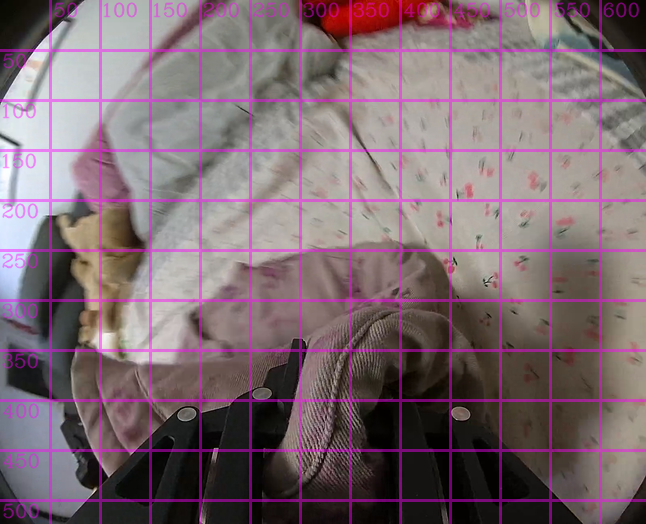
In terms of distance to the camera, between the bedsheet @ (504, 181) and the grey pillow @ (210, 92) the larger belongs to the grey pillow.
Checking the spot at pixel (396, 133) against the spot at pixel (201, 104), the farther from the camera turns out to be the spot at pixel (201, 104).
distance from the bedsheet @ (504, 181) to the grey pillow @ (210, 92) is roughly 68.3 cm
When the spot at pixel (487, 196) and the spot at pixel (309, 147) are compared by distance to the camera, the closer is the spot at pixel (487, 196).
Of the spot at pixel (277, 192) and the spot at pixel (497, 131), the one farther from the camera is the spot at pixel (277, 192).
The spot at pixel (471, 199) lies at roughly 17.3 cm from the camera.
